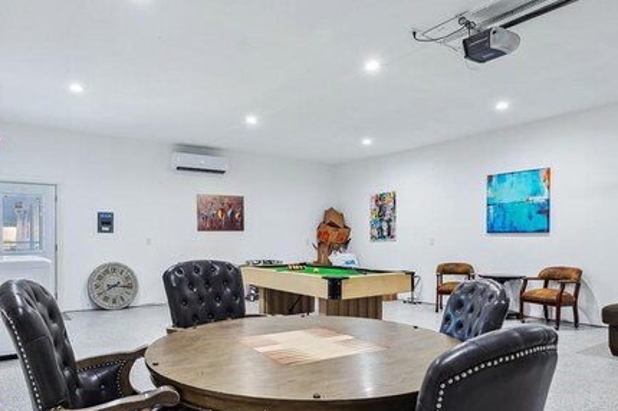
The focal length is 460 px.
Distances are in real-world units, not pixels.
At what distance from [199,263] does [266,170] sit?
6.55 meters

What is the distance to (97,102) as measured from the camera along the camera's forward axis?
18.9 ft

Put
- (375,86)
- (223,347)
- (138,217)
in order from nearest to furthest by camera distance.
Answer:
1. (223,347)
2. (375,86)
3. (138,217)

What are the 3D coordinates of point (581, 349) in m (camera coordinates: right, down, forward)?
(2.88, 1.54, 4.92)

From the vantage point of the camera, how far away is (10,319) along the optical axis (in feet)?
4.55

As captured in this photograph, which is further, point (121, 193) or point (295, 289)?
point (121, 193)

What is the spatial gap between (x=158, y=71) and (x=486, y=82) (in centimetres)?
350

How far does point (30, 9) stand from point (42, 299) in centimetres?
272

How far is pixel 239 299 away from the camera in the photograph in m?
3.08

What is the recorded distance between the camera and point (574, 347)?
505 cm

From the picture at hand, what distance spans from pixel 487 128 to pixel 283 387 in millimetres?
6860

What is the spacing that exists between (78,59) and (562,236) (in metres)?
6.43

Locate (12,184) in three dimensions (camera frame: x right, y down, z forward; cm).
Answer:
(-451, -31, 675)

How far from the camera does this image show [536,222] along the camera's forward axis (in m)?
6.85

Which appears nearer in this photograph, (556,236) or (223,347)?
(223,347)

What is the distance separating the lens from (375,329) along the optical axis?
236cm

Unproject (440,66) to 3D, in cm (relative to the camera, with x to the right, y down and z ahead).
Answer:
(130, -137, 475)

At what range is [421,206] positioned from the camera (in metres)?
8.60

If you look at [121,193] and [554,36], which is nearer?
[554,36]

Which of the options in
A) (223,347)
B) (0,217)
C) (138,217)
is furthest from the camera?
(138,217)

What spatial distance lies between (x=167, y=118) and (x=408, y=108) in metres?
3.37

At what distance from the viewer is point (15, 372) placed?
375cm

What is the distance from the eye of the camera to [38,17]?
3564mm
